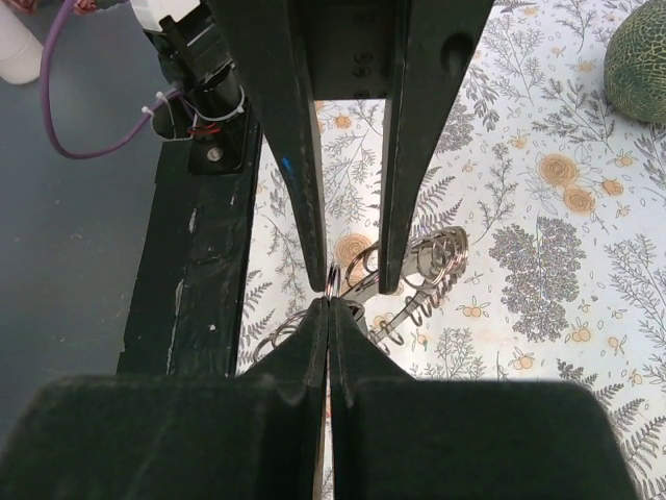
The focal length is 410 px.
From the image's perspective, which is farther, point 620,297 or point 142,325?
point 142,325

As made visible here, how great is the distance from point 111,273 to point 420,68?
0.452 meters

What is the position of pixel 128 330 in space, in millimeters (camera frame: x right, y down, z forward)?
(-214, 80, 425)

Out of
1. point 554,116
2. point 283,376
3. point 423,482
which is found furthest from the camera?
point 554,116

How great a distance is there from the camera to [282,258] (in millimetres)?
436

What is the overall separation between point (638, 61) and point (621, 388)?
300 mm

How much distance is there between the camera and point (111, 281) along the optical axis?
45.3 centimetres

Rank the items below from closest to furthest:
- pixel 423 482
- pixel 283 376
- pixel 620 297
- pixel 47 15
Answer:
pixel 423 482 < pixel 283 376 < pixel 620 297 < pixel 47 15

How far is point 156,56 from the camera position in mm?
597

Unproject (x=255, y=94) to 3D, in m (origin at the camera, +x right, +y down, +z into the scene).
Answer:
(-0.021, -0.043, 0.110)

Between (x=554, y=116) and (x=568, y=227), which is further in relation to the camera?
(x=554, y=116)

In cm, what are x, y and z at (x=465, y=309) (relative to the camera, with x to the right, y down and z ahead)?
(12.6, 5.3, 39.0)

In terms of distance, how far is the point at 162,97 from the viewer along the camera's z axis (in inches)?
21.63

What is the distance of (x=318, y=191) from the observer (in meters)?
0.128

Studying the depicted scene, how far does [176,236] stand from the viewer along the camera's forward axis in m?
0.464

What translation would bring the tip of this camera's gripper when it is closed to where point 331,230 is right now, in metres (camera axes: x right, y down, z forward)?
(-0.001, -0.045, 0.293)

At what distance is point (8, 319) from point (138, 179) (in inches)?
8.35

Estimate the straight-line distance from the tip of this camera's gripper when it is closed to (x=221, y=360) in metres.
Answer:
0.288

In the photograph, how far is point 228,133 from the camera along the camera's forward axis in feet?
1.660

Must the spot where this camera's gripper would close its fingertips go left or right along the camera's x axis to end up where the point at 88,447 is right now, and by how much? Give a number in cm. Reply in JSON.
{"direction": "left", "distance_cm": 1.8}

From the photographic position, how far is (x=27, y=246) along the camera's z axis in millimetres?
489

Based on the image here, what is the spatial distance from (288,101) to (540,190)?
39.6cm

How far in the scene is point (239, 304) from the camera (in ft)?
1.386

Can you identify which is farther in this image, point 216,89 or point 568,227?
point 216,89

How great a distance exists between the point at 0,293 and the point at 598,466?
0.596m

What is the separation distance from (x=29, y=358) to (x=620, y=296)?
597mm

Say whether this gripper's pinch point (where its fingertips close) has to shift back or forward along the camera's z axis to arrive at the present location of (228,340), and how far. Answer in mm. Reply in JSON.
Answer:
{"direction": "forward", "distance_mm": 260}
